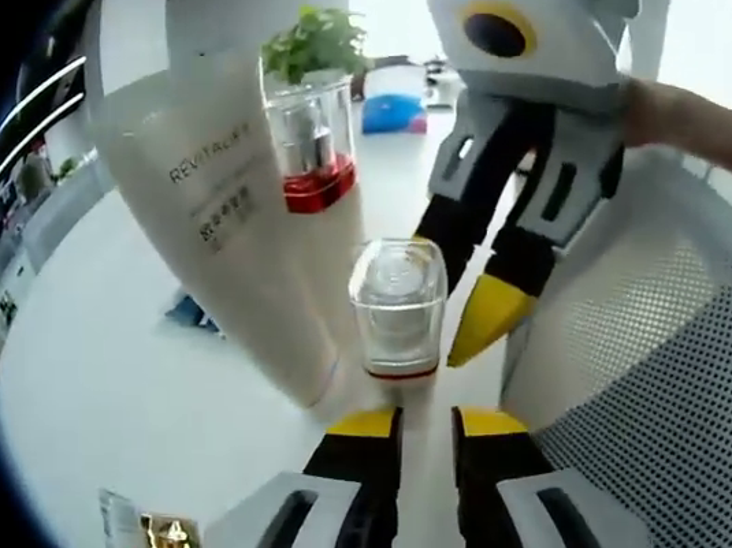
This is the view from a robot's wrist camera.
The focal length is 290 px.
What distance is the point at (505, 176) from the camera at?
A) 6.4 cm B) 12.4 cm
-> B)
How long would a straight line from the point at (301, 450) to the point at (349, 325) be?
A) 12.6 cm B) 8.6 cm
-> B)
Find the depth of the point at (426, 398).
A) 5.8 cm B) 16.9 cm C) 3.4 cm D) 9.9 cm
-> B)
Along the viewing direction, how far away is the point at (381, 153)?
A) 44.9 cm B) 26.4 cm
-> A)
